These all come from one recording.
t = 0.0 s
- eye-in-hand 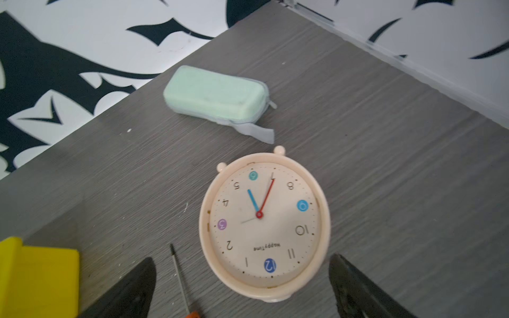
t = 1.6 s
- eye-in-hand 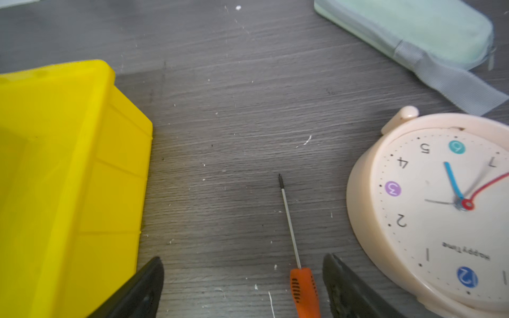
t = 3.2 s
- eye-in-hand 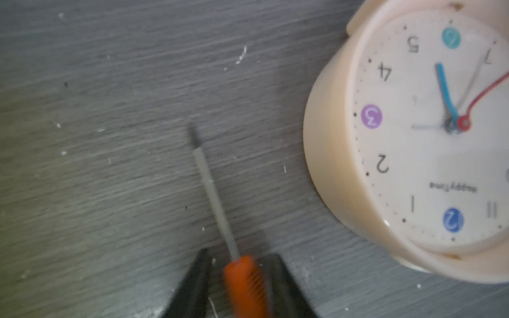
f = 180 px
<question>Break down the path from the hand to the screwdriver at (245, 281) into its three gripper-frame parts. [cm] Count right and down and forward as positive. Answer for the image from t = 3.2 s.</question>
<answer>[0.1, 0.1, -0.9]</answer>
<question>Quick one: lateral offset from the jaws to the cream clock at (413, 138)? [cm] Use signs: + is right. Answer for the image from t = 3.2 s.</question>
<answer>7.7</answer>
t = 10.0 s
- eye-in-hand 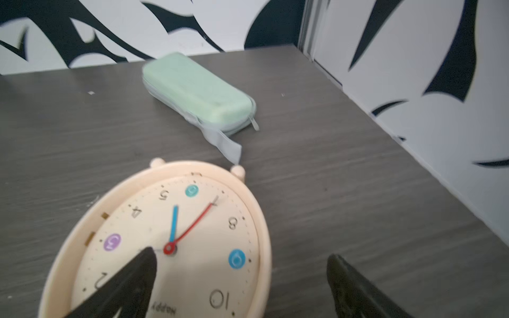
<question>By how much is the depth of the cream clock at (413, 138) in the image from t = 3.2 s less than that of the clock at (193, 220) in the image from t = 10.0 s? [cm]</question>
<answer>4.8</answer>
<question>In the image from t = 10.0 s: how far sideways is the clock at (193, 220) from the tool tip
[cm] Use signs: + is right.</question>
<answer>-3.6</answer>
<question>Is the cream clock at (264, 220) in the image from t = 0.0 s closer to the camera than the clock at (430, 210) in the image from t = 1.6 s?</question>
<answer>No.</answer>
